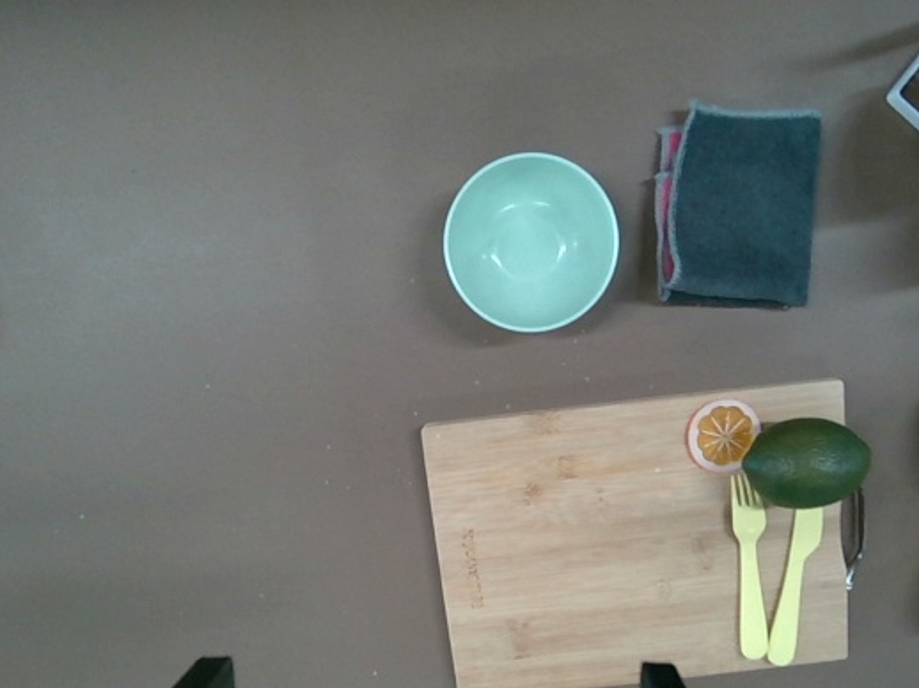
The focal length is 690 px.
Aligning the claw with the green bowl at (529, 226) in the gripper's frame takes 44 mm right and 168 mm up.
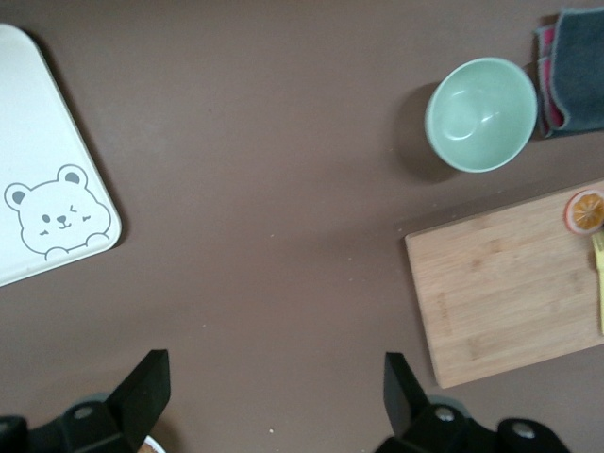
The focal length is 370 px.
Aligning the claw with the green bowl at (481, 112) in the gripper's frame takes 226 mm right and 165 mm up.
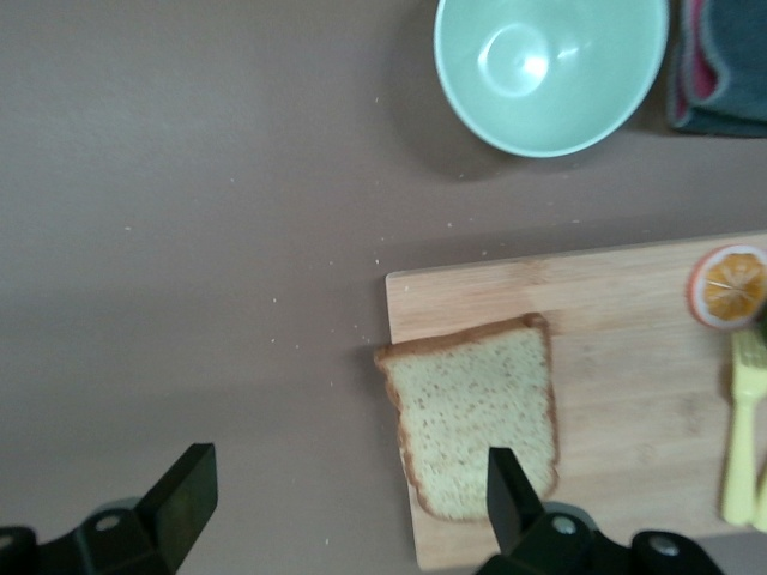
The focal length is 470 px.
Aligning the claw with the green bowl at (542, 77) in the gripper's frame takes 107 mm right and 175 mm up.
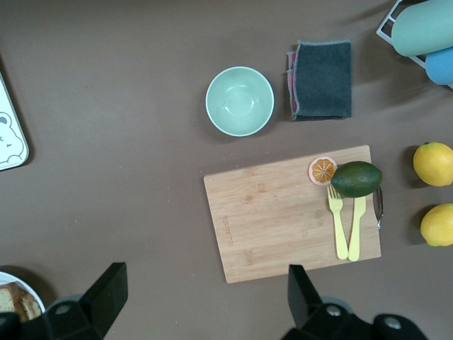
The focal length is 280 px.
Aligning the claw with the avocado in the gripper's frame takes 240 mm right and 9 mm up.
